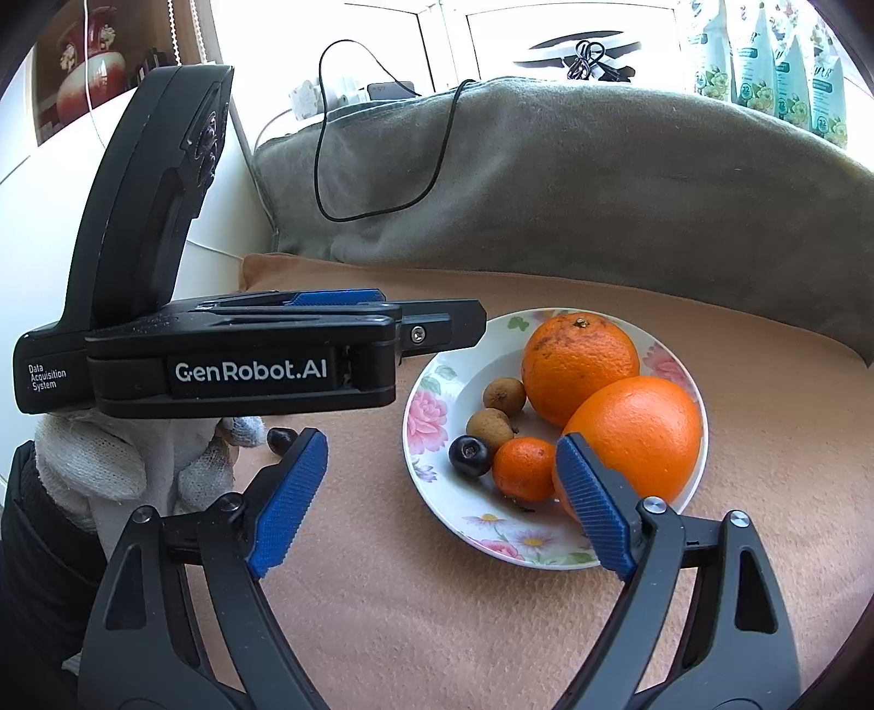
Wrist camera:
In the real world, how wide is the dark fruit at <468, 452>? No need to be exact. 0.02 m
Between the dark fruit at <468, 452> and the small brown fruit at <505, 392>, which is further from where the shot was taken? the small brown fruit
